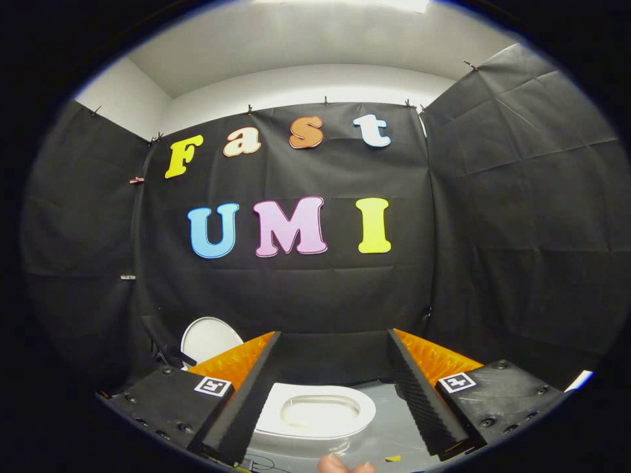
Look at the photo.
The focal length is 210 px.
black cloth wall (x, y): (x=303, y=295)
